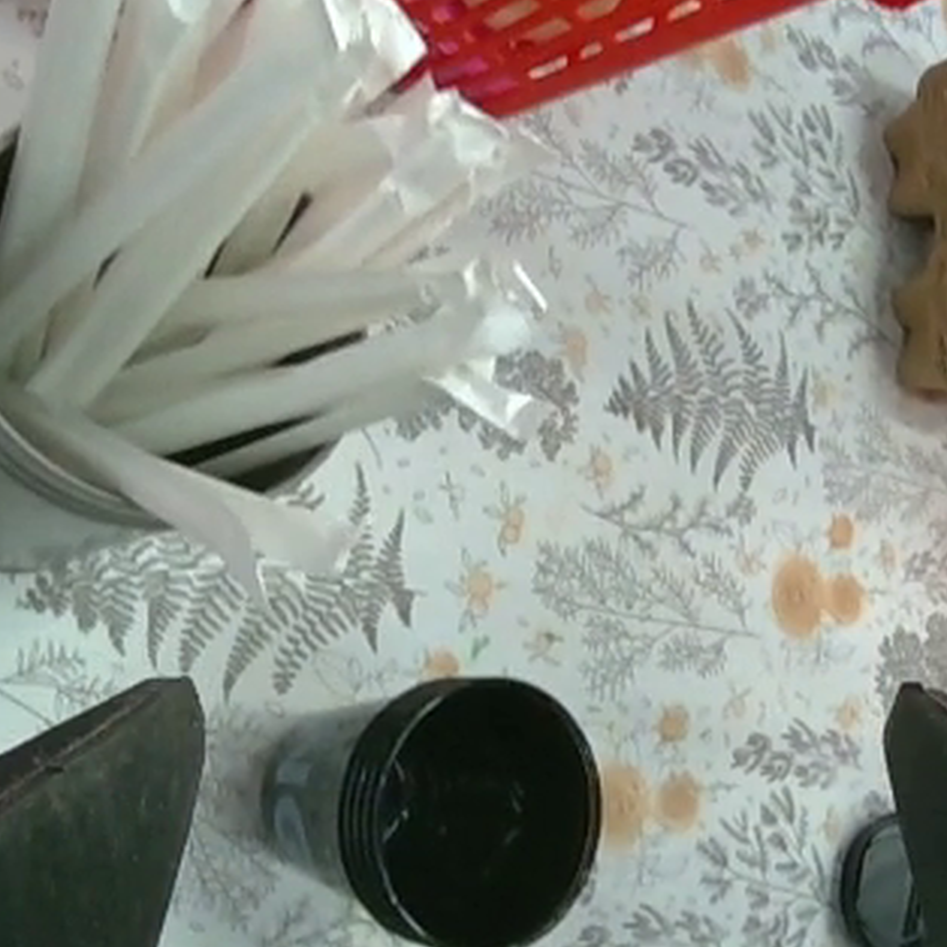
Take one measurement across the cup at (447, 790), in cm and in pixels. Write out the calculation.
Actual span ≈ 8.5 cm
Endpoints: (368, 909), (521, 681)
Span in pixels = √((521 - 368)² + (909 - 681)²) = 275 px
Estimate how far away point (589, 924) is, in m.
0.55
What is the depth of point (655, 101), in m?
0.62
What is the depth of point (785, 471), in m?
0.66
